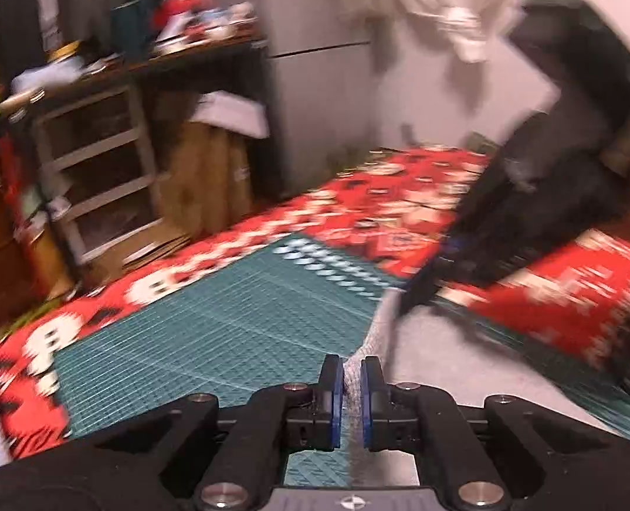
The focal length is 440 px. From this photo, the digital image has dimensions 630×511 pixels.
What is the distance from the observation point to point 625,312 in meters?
0.290

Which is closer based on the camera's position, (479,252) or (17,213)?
(479,252)

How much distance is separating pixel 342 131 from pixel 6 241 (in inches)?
57.47

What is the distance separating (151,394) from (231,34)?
61.59 inches

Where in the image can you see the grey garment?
(471,378)

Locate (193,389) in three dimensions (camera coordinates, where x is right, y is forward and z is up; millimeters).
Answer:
(-91, 304, -98)

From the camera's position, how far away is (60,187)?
1518 mm

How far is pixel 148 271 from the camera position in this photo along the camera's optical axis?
48.2 centimetres

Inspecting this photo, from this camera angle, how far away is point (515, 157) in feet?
0.746

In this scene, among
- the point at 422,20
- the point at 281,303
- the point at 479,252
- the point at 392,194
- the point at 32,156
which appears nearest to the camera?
the point at 479,252

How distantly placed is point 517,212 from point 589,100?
2.61 inches

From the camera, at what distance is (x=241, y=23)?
1.533m

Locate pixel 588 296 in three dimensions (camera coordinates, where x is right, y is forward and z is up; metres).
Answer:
(0.231, 0.317, -0.034)

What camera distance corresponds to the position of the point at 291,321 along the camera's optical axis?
360 mm

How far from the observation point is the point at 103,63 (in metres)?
1.336

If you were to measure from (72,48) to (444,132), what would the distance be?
1.574 m

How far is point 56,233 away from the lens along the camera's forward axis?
1.339 metres

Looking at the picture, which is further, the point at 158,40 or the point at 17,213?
the point at 158,40
